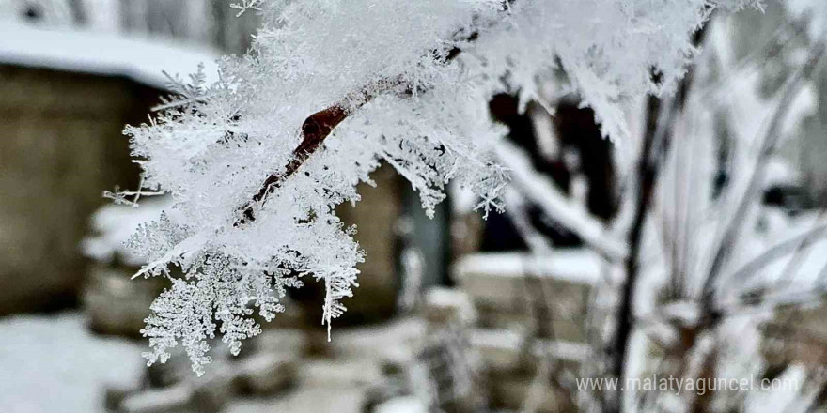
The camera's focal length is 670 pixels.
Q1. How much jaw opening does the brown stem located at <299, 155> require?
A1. 3 mm.

